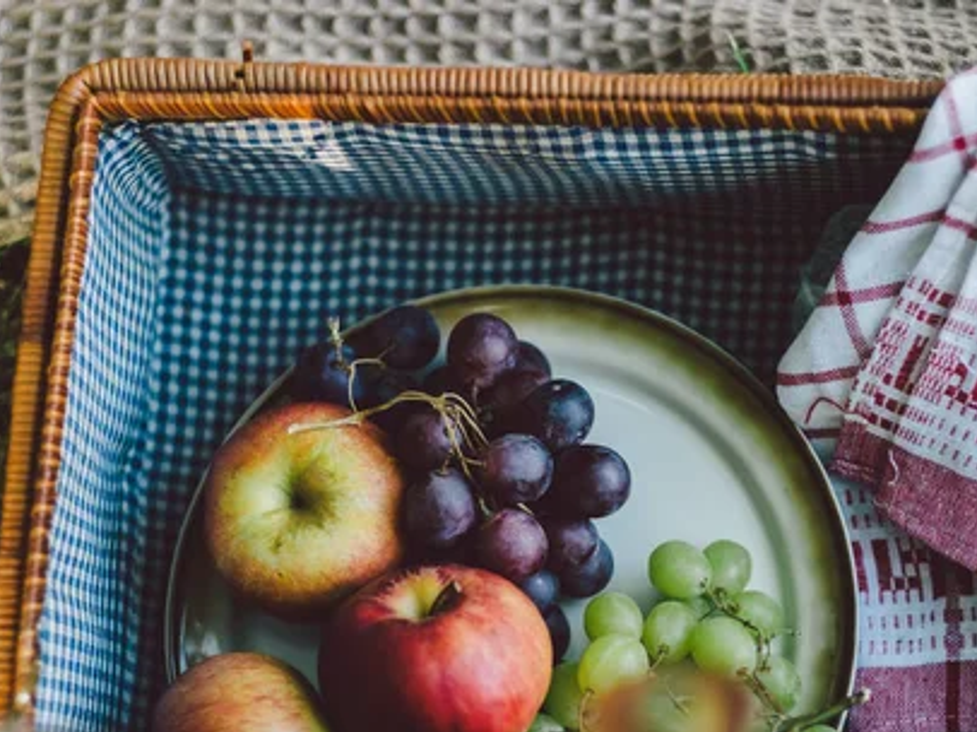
Input: Give an estimate of the overall length of the ceramic plate at pixel x=672, y=465. In inches, please. Answer in JSON.
Output: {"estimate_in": 9}
Input: Depth of the wicker picnic basket at pixel x=306, y=99 from the viewer? In inches, please. Answer in JSON.
Output: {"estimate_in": 29}
Input: Can you estimate how wide the green apple at pixel x=304, y=509 actually is? In inches, please. Answer in JSON.
Output: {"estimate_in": 3}
